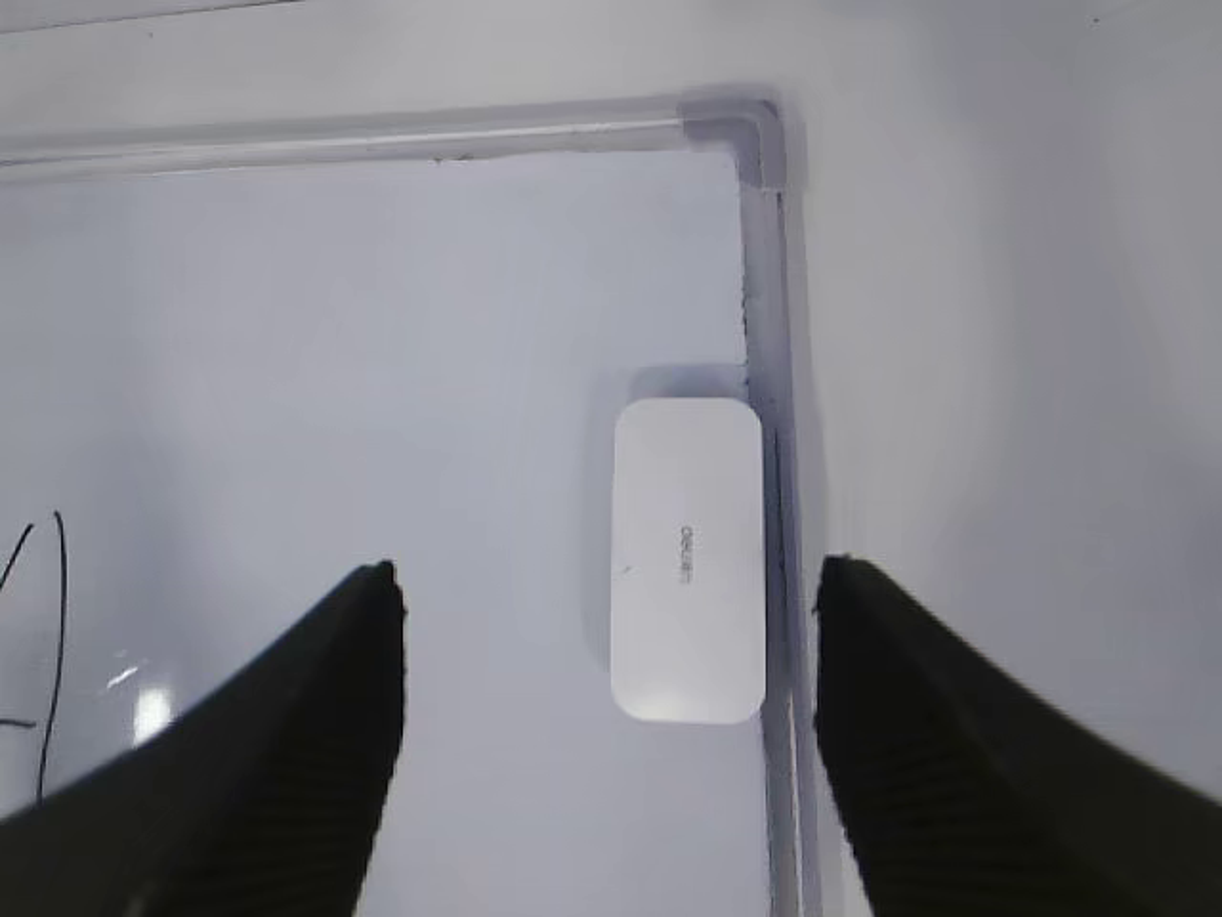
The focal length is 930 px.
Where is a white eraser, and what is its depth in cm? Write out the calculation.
Position in the image: (690, 453)
Opposite edges: (688, 400), (688, 721)
Apparent size = 721 - 400 = 321 px
True size ≈ 13.0 cm
Distance = focal length × true size / apparent size = 930 × 13.0 / 321 = 37.7 cm
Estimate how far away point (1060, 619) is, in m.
0.39
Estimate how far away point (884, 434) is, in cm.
41.1
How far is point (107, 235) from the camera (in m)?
0.47
